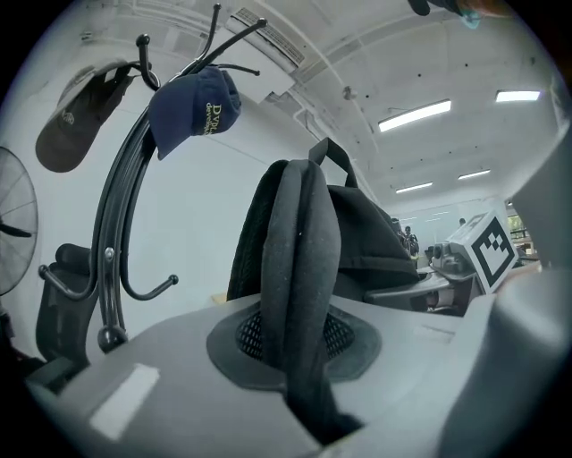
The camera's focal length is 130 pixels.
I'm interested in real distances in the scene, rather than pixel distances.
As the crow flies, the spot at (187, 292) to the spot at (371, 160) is 448 centimeters.
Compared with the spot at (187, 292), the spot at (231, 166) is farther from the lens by 39 centimeters.
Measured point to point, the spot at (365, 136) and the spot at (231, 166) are 295 centimeters apart.
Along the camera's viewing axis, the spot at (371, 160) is 315 centimeters out.
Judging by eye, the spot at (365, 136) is 242 centimeters from the camera.
